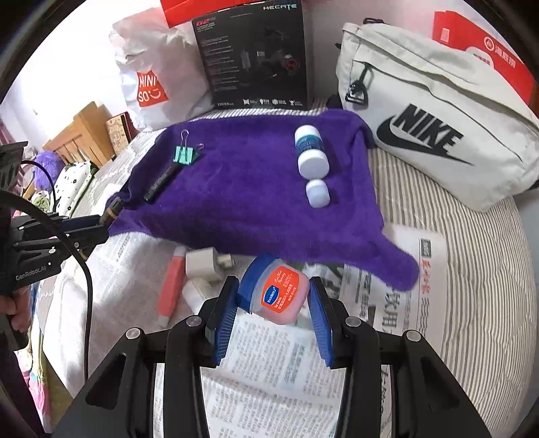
**I need the 3D location of the blue lid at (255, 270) in the camera's coordinate frame (x forward, y right, z down). What is it in m?**
(0.110, -0.010, 0.022)

